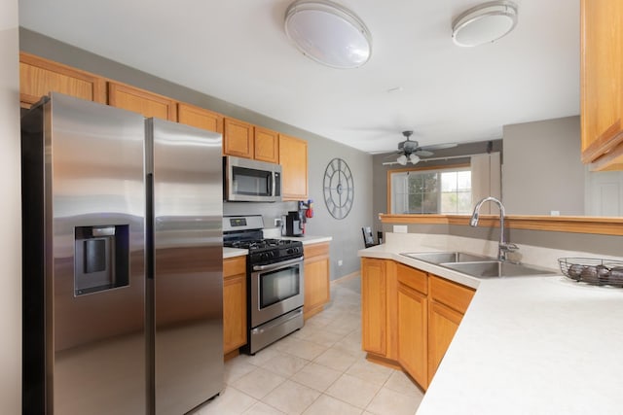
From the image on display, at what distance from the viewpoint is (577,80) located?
2.79 metres

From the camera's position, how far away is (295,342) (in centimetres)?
291

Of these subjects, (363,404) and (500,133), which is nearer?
(363,404)

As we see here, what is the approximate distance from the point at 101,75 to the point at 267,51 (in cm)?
127

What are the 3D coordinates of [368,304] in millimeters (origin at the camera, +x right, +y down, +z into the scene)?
(464, 793, 2492)

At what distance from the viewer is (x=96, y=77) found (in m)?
2.01

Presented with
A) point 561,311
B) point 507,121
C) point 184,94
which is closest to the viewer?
point 561,311

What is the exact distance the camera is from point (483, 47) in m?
2.24

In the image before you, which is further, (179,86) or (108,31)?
(179,86)

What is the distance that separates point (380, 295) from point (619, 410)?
1.97m

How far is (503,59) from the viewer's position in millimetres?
2422

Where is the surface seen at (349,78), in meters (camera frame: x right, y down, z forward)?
(0.34, -1.16, 2.74)

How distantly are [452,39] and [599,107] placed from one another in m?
1.49

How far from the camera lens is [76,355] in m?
1.41

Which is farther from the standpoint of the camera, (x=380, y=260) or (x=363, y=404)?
(x=380, y=260)

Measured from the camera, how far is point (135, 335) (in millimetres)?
1634

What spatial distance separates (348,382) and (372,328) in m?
0.45

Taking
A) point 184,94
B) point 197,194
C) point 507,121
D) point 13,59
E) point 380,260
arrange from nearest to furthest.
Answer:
point 13,59
point 197,194
point 380,260
point 184,94
point 507,121

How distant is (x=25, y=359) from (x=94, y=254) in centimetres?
62

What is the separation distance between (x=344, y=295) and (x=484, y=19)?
3.62 m

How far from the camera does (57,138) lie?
4.45 ft

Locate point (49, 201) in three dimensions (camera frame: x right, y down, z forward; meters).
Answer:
(-1.15, -0.03, 1.34)

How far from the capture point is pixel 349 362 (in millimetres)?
2510
